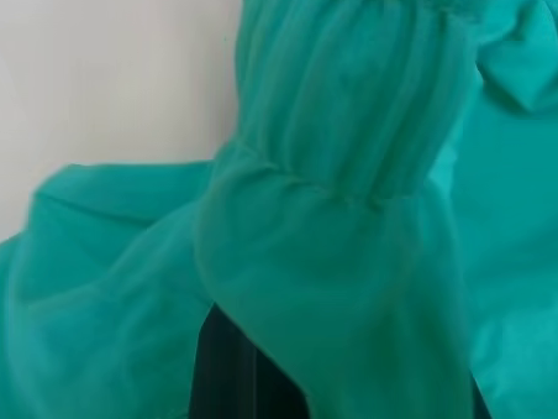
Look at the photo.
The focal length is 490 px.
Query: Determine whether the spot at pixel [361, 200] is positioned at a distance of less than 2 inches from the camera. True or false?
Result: false
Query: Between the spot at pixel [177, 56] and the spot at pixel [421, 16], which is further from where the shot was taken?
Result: spot at pixel [177, 56]
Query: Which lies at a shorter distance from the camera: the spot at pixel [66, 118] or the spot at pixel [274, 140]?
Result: spot at pixel [274, 140]
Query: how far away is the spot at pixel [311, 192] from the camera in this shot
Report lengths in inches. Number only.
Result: 2.6
